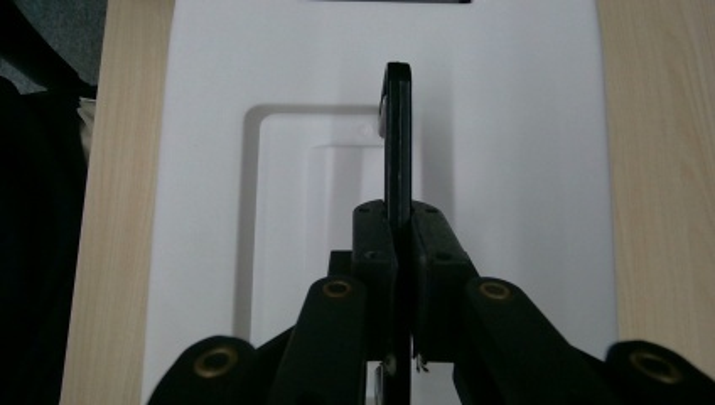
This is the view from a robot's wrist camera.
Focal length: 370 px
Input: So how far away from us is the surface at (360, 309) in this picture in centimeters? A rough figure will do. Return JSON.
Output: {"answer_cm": 6}
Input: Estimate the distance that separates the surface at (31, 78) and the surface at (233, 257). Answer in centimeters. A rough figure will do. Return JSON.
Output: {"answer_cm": 58}
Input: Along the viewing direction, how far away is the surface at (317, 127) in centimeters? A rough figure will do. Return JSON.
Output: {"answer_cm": 13}
